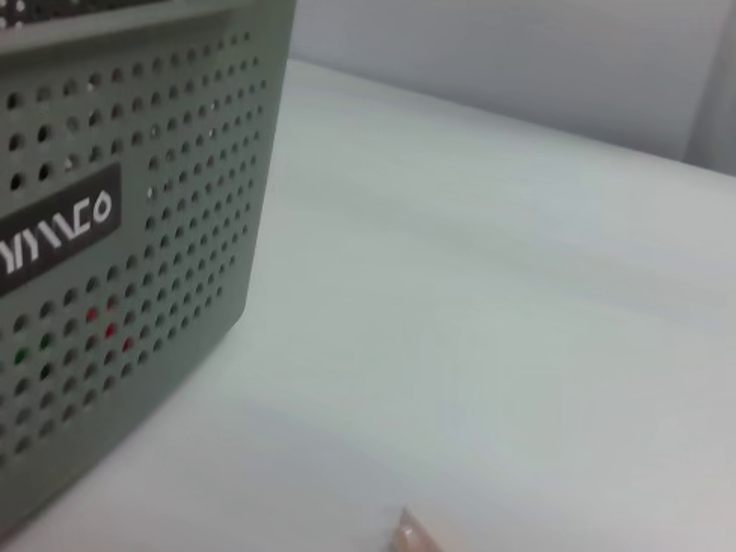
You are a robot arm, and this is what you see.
### Can you tell how far the spot at (58,474) is from the camera? Measure in inches. Digits only.
11.3

### Length of the straight line joining the spot at (58,474) and the spot at (410,68)? Measure in inches. Digits only.
25.1

### What is the depth separation between the spot at (133,116) and the spot at (107,436), the farther of the two? Measure in inches. Digits only.
1.8

### The spot at (334,202) and the spot at (409,349): which is further from the camera?
spot at (334,202)

### How far does the spot at (133,312) lie from the point of view of this shot? Measure in inches. Digits only.
11.8

### I need to know: is the spot at (410,68) over 19 inches from the camera? (Y/N)
Y

### Please determine how far apart the spot at (133,312) and the spot at (409,349) are. Measure in inches. Digits only.
6.5

